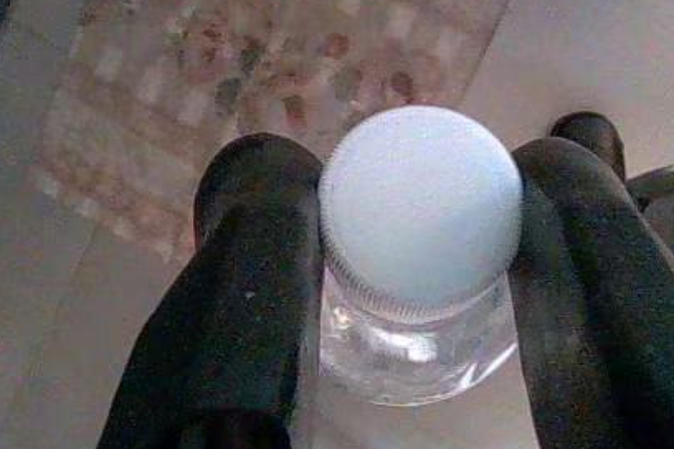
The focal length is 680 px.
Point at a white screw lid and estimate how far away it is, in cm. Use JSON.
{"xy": [420, 187], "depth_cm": 8.9}
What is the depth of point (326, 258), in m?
0.09
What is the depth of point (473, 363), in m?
0.11
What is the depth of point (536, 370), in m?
0.08
